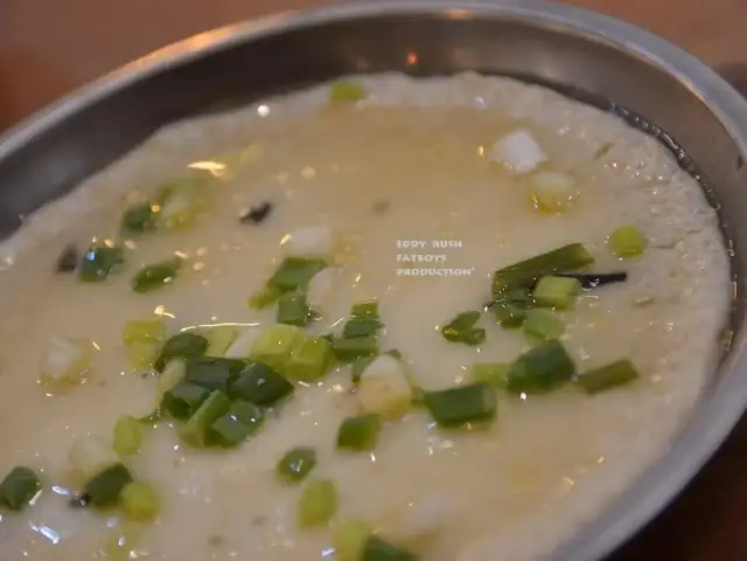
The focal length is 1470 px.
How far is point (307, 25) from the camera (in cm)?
38.5
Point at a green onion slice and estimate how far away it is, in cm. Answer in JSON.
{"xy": [465, 330], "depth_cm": 30.2}
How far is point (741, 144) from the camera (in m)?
0.31
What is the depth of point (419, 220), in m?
0.33
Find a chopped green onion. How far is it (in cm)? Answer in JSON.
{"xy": [540, 268], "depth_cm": 31.0}
